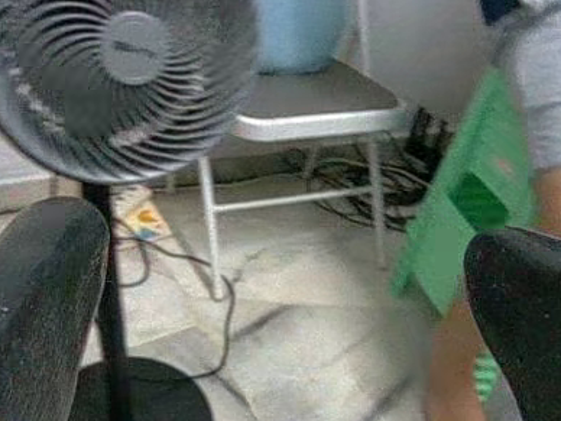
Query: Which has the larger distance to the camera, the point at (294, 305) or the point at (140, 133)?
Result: The point at (294, 305).
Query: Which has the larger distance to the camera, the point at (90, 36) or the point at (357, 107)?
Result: The point at (357, 107).
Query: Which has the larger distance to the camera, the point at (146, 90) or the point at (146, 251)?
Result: The point at (146, 251).
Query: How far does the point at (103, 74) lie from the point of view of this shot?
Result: 491 millimetres.
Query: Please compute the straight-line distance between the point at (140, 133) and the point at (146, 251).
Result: 756 millimetres.
